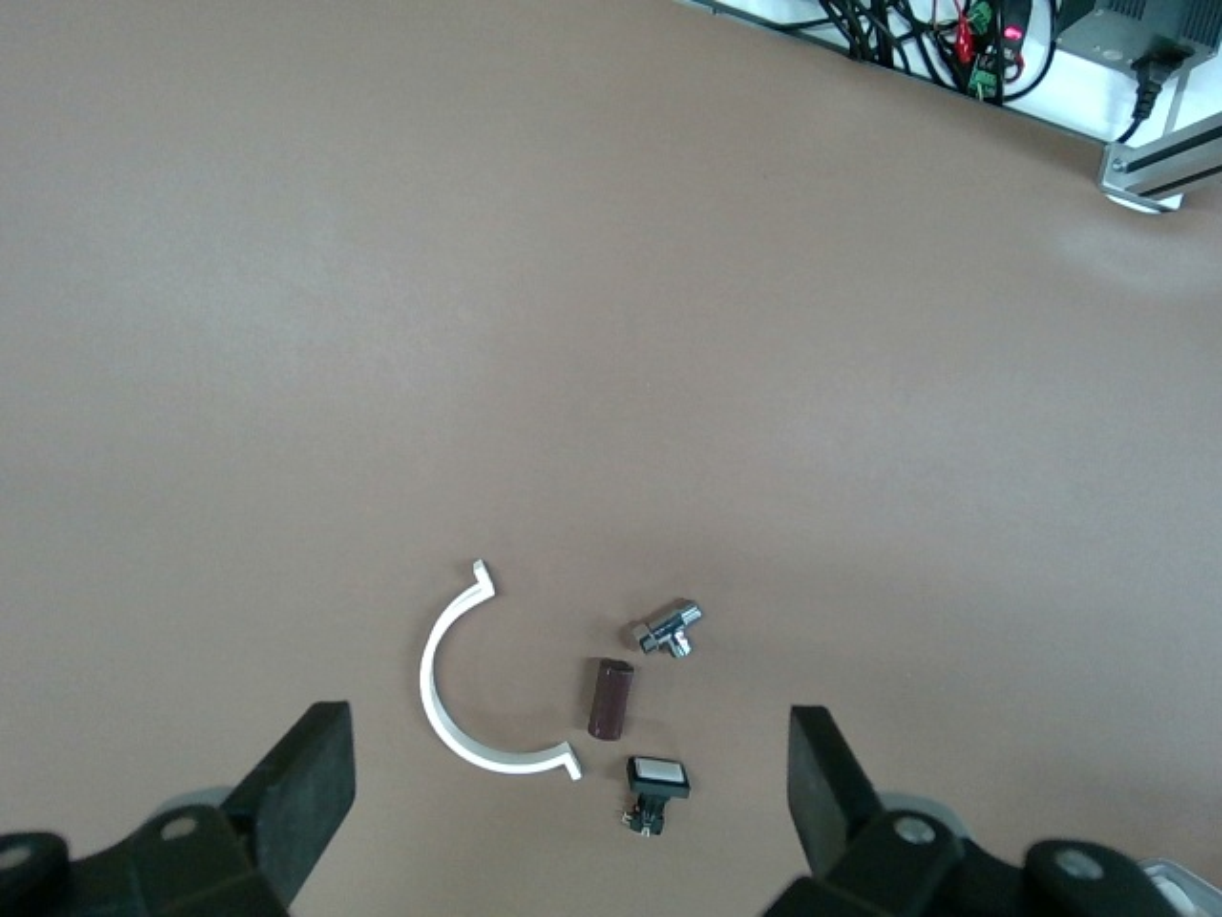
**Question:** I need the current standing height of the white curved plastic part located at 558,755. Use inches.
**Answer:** 0.9 inches

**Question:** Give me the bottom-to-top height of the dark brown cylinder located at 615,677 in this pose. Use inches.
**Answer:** 1.0 inches

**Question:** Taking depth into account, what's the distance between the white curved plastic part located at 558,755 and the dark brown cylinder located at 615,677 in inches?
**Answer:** 3.3 inches

